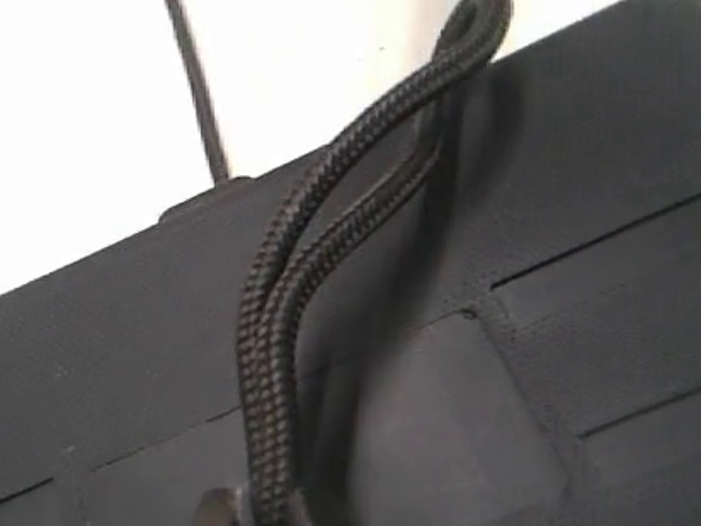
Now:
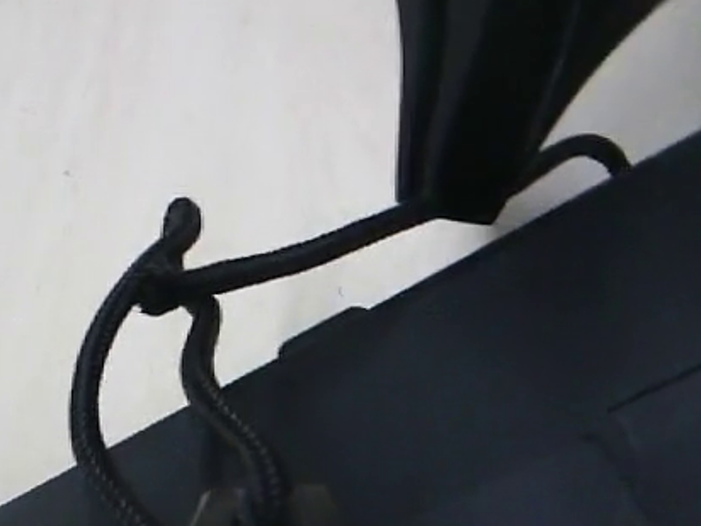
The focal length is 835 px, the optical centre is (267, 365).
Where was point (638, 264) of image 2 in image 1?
[540, 142]
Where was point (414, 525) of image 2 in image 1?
hidden
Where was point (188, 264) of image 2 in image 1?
hidden
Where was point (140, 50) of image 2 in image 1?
out of view
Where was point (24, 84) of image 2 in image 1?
out of view
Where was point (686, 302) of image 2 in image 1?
[584, 181]
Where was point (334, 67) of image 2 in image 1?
out of view
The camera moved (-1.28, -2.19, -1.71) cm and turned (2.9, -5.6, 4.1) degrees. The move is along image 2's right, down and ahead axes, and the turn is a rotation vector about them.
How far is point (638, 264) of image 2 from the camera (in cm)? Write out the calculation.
Match in image 1: (540, 142)
Lens distortion: small
With the camera's turn undone = (540, 142) rotated by (-2.9, 5.6, -4.1) degrees = (613, 157)
Shift in y = 157 − 264 = -107 px
Pixels from centre = 157 − 365 = -208 px
Depth = (focal length × move down − pixels from centre × move ahead) ÷ shift = (835 × (-2.19) − (-208) × (-1.71)) ÷ (-107) = (-1828.65 − 355.68) ÷ (-107) = -2184.33 ÷ (-107) = 20.4 cm
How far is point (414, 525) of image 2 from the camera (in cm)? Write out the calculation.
Match in image 1: hidden, so can't triangulate
Depth by eye ≈ 20.0 cm
